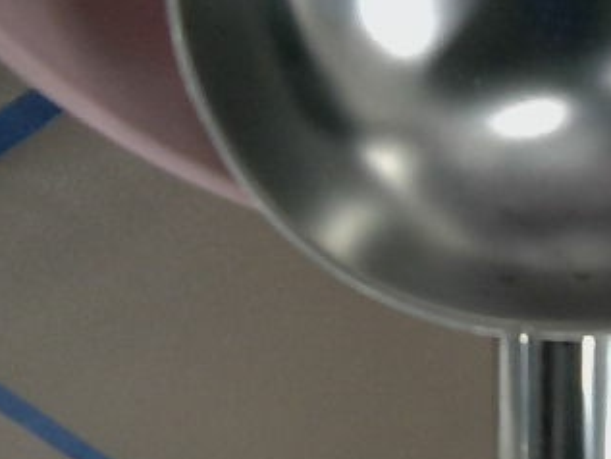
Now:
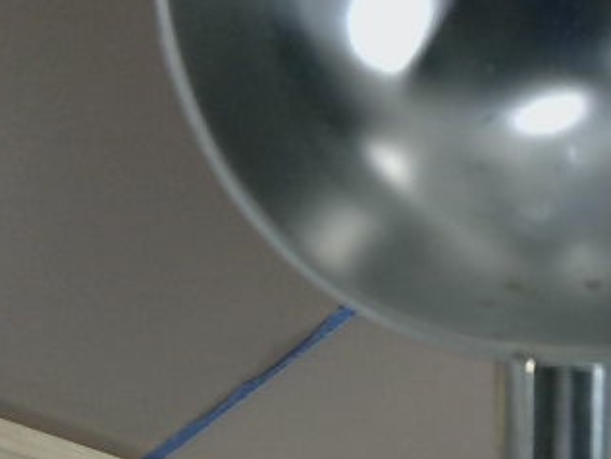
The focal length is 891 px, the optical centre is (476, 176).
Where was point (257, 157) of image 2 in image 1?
moved
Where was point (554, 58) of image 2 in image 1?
moved
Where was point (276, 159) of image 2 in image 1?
moved
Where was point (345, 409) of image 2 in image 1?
out of view
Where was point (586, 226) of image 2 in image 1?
moved
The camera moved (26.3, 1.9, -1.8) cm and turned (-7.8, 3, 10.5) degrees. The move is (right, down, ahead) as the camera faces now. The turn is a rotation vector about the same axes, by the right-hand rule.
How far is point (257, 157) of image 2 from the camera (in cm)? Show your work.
Same point in image 1: it moved, so can't triangulate
Estimated depth ~ 12.4 cm
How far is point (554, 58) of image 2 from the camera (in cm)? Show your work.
Same point in image 1: it moved, so can't triangulate
Estimated depth ~ 12.5 cm
